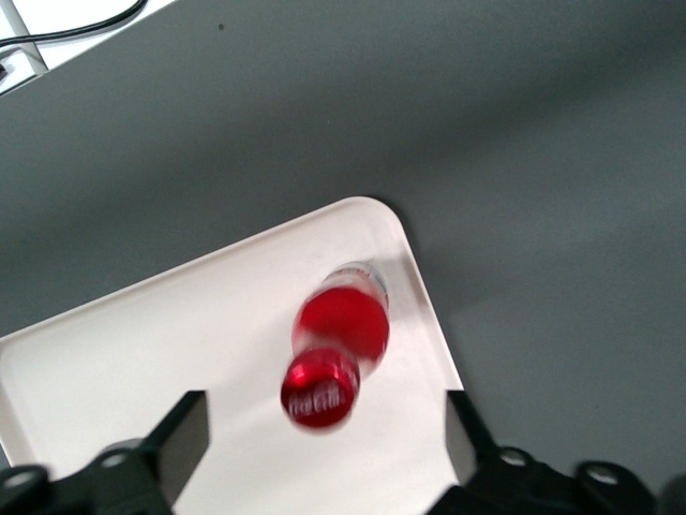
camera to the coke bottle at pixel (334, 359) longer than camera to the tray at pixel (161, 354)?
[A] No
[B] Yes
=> A
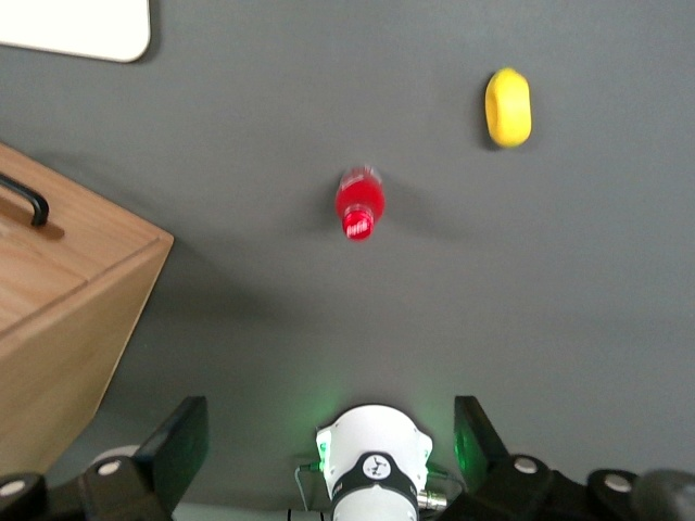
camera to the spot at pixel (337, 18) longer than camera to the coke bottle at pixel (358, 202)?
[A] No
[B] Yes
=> B
